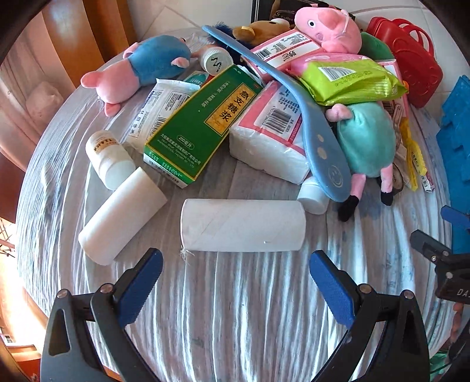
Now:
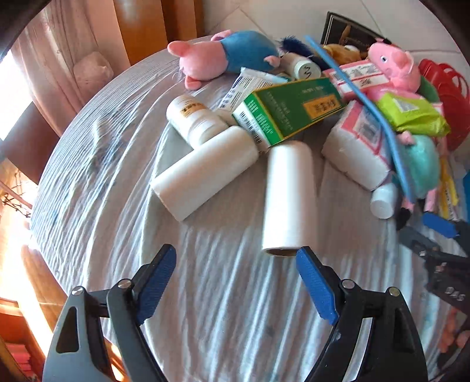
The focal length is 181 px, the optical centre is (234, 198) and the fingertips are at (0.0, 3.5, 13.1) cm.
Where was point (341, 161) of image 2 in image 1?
[251, 160]
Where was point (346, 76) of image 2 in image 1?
[263, 56]
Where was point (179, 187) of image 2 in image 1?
[100, 236]
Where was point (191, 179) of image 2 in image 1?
[109, 227]
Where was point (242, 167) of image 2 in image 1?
[153, 210]
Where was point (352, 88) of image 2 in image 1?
[265, 69]
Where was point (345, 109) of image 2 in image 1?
[256, 96]
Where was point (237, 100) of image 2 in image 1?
[144, 122]
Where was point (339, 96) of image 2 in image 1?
[255, 81]
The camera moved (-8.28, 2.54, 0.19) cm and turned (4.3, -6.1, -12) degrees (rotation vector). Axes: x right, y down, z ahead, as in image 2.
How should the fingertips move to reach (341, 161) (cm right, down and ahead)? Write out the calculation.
In image 1: (251, 160)
Lens distortion: too large to triangulate
Estimated depth ≈ 19.4 cm
Right of the camera ≈ 13.4 cm
Down from the camera ≈ -4.6 cm
From the fingertips = (right, down, depth) - fingertips = (13.4, -4.6, 19.4) - (0.0, 3.5, 13.1) = (13.4, -8.1, 6.3) cm
Between the fingers? no
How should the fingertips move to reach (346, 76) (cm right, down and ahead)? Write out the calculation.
In image 1: (263, 56)
Lens distortion: too large to triangulate
Estimated depth ≈ 17.2 cm
Right of the camera ≈ 15.7 cm
Down from the camera ≈ -17.0 cm
From the fingertips = (right, down, depth) - fingertips = (15.7, -17.0, 17.2) - (0.0, 3.5, 13.1) = (15.7, -20.5, 4.1) cm
Between the fingers? no
